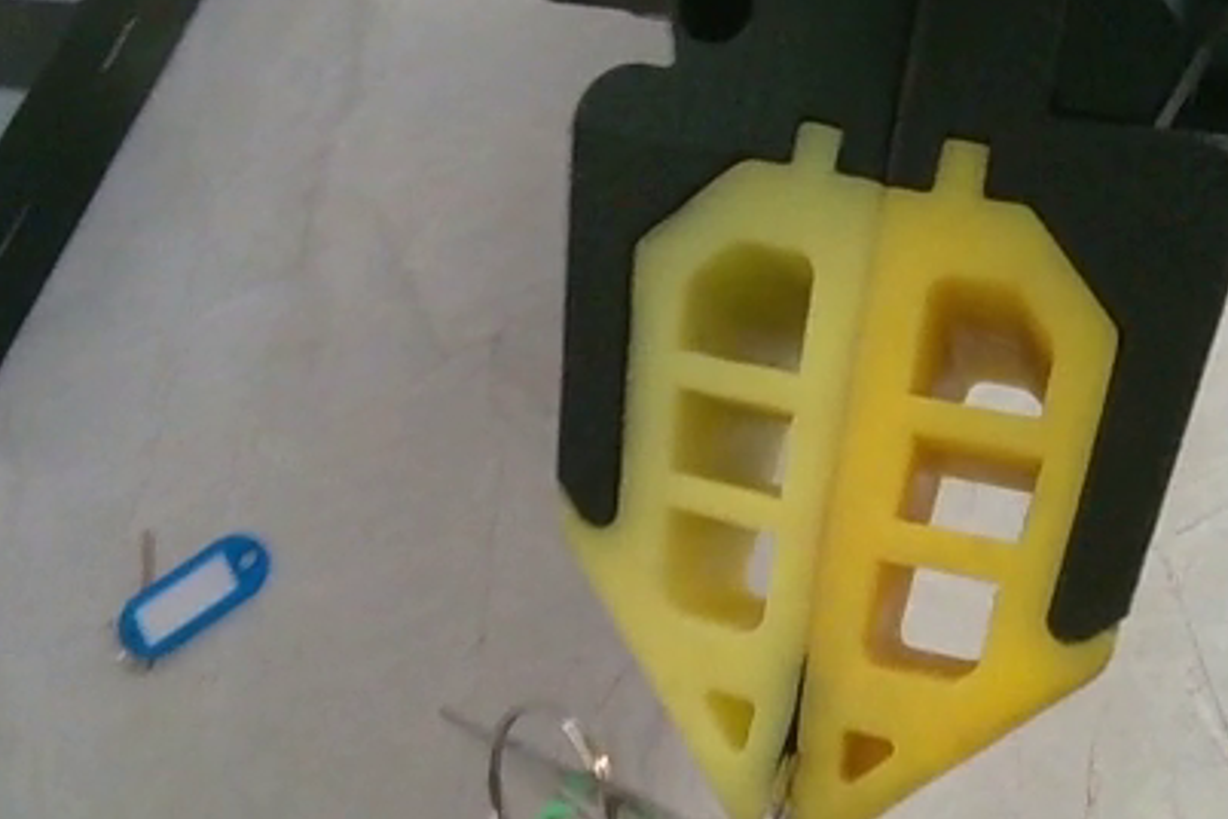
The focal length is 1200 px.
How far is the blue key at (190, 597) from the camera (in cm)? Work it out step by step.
Actual size ~ 4.9 cm
Opposite edges: (121, 643), (266, 547)
Size in the image = sqrt((266 - 121)**2 + (643 - 547)**2) = 174 px
Distance from the camera = focal length * actual size / size in the image = 1200 * 4.9 / 174 = 33.8 cm
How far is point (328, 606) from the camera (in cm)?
34.0
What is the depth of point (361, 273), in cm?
38.4
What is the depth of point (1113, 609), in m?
0.10
